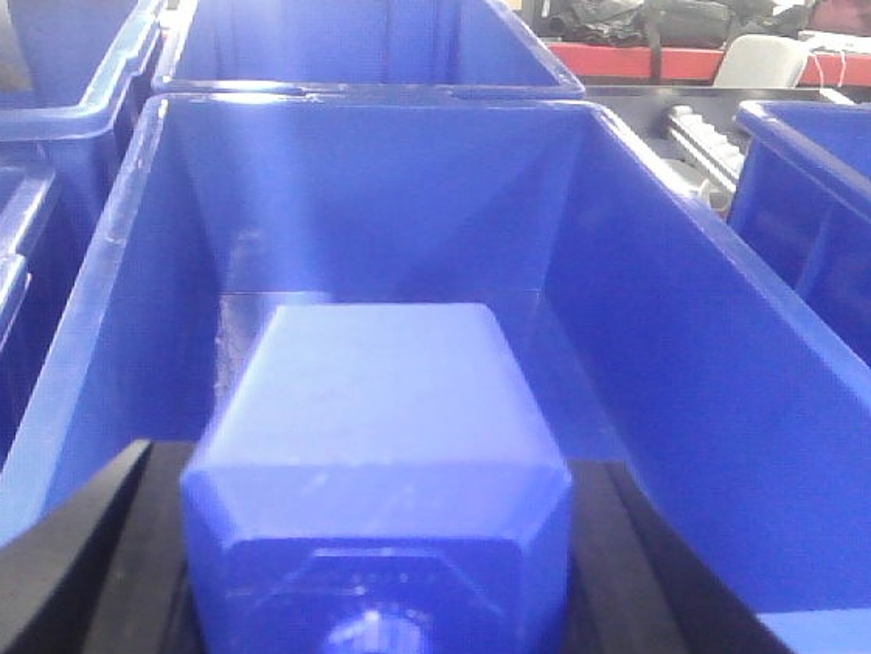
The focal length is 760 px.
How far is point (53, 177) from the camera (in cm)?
45.4
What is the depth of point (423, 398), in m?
0.102
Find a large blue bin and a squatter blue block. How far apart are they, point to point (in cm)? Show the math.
Large blue bin: pixel (669, 356), depth ~ 46.9 cm
Squatter blue block: pixel (379, 482), depth ~ 8.3 cm
Offset in the image plane ~ 18.9 cm
Depth offset = 46.9 - 8.3 = 38.6 cm
Distance = sqrt(offset in the image plane**2 + depth offset**2) = sqrt(18.9**2 + 38.6**2) = 43.0 cm
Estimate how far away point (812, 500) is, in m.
0.354
